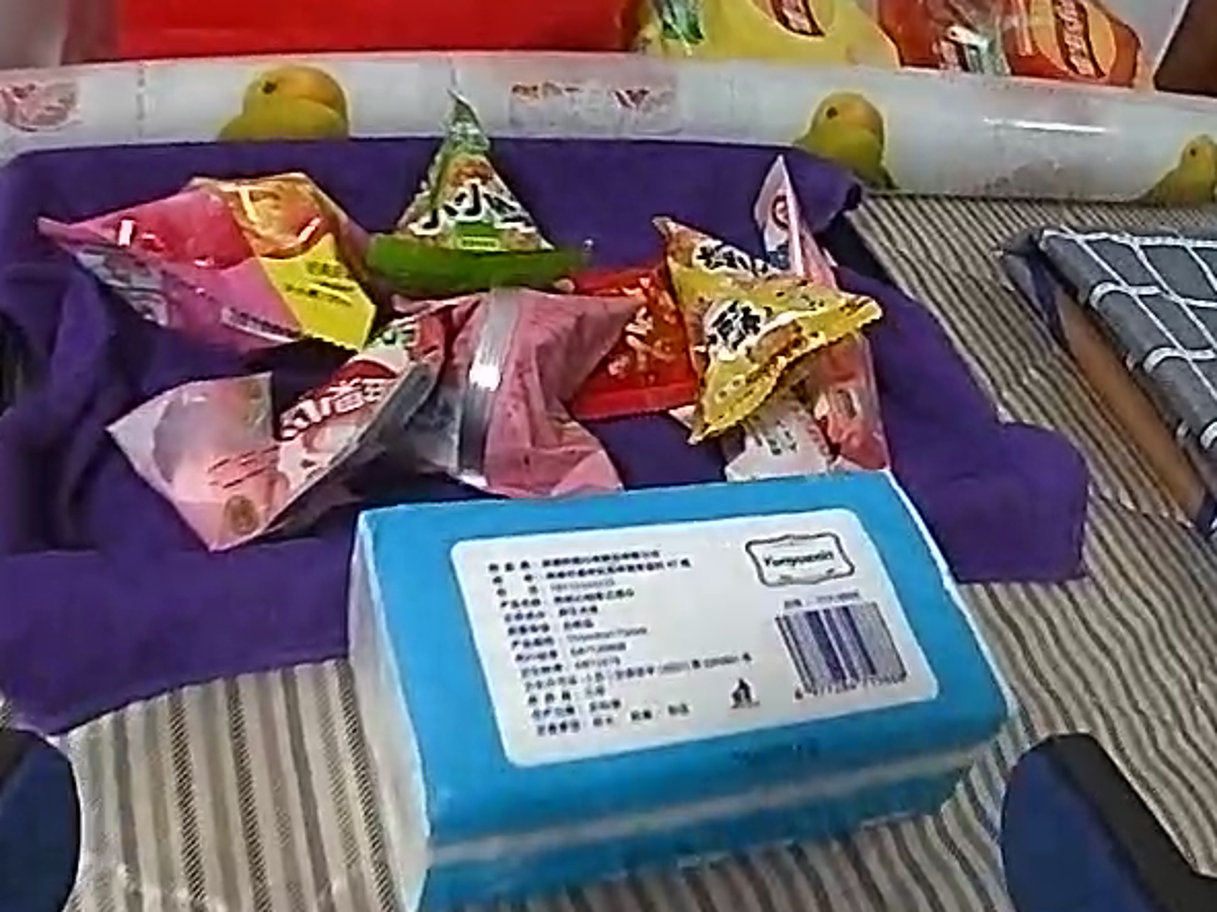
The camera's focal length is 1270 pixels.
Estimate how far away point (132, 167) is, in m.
0.45
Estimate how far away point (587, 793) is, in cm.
27.2
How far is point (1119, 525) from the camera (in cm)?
45.4
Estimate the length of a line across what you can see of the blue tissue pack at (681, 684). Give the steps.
Actual size ≈ 9.7 cm
Endpoints: (642, 492), (717, 857)
Apparent size = √((717 - 642)² + (857 - 492)²) = 373 px
